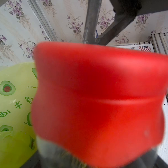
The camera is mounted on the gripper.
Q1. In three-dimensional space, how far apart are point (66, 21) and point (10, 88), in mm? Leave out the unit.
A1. 574

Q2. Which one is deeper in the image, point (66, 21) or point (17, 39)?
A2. point (66, 21)

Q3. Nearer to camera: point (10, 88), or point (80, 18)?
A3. point (10, 88)

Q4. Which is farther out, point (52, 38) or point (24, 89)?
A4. point (52, 38)

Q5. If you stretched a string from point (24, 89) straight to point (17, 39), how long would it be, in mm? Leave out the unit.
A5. 412

